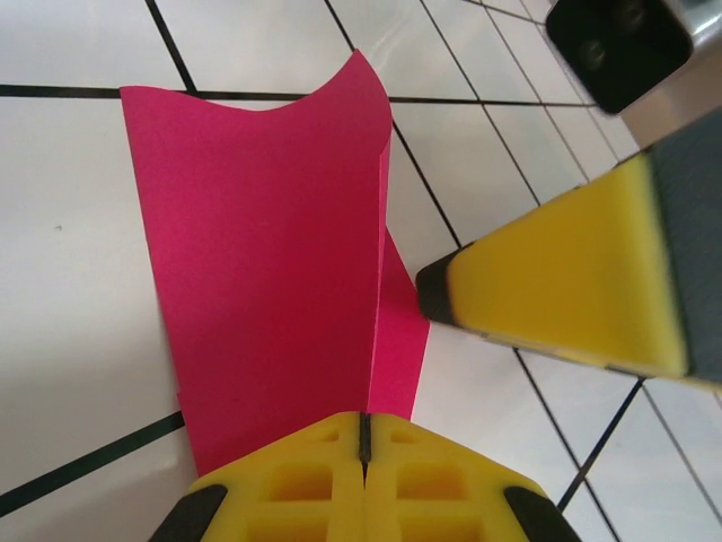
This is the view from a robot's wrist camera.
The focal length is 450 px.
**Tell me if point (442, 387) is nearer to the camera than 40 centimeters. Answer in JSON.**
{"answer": true}

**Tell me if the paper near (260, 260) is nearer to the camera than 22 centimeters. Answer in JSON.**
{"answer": true}

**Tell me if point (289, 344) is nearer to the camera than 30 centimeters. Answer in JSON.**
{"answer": true}

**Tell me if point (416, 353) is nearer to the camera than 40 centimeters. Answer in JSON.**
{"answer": true}

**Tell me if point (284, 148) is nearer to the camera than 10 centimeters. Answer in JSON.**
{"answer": false}

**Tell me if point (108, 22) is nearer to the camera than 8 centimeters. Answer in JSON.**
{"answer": false}

